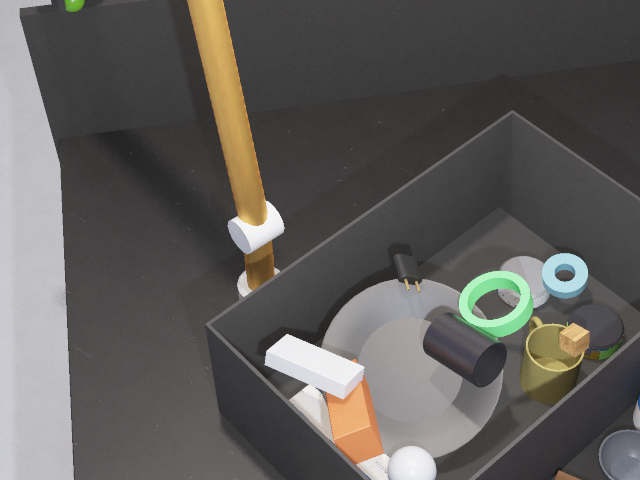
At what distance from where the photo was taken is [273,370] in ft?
5.84

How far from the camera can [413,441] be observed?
1.66m

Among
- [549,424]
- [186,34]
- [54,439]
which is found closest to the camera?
[549,424]

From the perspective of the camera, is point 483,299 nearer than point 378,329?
No

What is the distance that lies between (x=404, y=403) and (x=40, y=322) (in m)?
1.24

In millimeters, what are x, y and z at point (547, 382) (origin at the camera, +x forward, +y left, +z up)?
(1699, -325, -204)

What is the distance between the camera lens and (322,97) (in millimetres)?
2154

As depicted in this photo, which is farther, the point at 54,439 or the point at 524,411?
the point at 54,439

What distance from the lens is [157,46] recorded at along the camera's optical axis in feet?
6.56

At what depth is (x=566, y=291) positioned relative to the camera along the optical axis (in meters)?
1.80

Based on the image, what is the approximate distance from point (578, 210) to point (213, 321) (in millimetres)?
611

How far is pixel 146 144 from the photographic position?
2.10m

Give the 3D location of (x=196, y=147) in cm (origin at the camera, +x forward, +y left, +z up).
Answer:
(209.8, 21.8, 16.3)

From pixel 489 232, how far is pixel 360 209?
0.716 feet

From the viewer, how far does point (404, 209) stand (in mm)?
1765

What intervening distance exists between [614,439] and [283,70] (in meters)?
0.86

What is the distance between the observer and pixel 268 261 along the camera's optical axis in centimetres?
179.5
